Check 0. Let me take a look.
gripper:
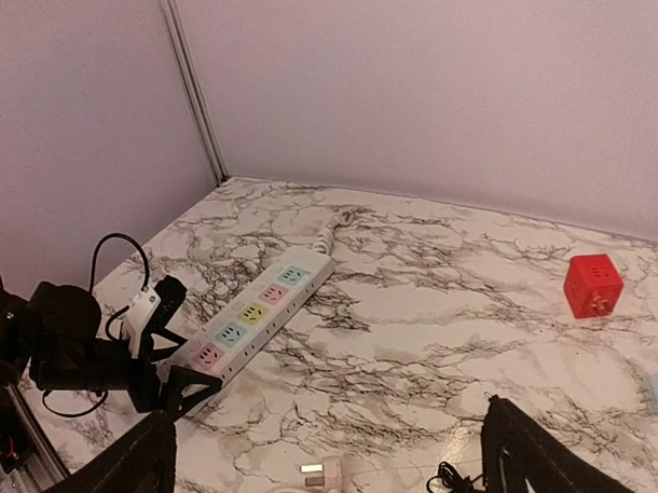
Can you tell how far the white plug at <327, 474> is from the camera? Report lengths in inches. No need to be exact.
The white plug at <327, 474> appears at a camera distance of 12 inches.
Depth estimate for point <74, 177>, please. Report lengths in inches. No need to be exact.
In this image, the depth of point <74, 177> is roughly 25 inches.
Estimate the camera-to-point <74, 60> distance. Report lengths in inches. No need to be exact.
Seen from the camera, point <74, 60> lies at a depth of 23 inches.
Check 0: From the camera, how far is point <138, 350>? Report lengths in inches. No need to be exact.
Point <138, 350> sits 14 inches from the camera.
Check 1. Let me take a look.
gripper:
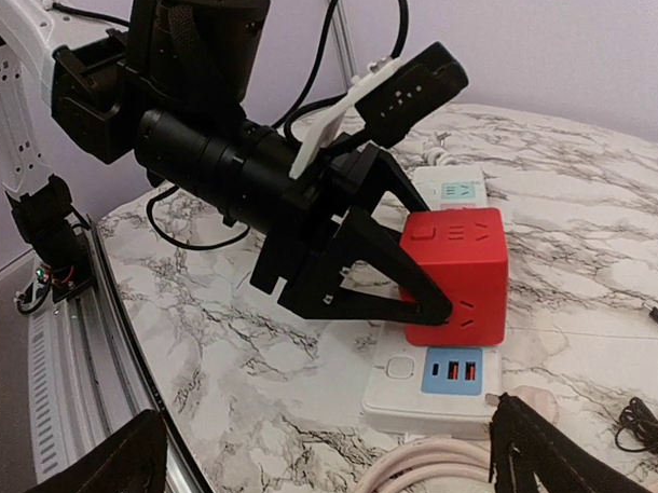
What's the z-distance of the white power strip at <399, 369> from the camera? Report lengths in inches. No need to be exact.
The white power strip at <399, 369> appears at a camera distance of 8 inches.
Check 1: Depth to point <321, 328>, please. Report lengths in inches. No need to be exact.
Measured from the camera, point <321, 328> is 11 inches away.
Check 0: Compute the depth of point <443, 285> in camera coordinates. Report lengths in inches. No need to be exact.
The depth of point <443, 285> is 20 inches.
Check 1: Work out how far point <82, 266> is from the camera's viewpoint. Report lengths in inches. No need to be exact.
The range from the camera to point <82, 266> is 17 inches.
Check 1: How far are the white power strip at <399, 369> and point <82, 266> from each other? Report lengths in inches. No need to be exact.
Point <82, 266> lies at a distance from the white power strip at <399, 369> of about 18 inches.
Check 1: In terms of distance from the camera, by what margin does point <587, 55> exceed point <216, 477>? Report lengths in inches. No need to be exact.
The camera's distance to point <587, 55> is greater than its distance to point <216, 477> by 11 inches.
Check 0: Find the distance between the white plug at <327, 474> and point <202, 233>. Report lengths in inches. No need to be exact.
distance from the white plug at <327, 474> to point <202, 233> is roughly 22 inches
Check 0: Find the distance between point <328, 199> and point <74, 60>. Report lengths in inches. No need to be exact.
The estimated distance from point <74, 60> to point <328, 199> is 24 inches.
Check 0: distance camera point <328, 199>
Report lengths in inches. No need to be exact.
Point <328, 199> has a depth from the camera of 30 inches.
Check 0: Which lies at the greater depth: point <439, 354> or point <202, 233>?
Comparing how far point <439, 354> and point <202, 233> are from the camera, the farther is point <202, 233>.
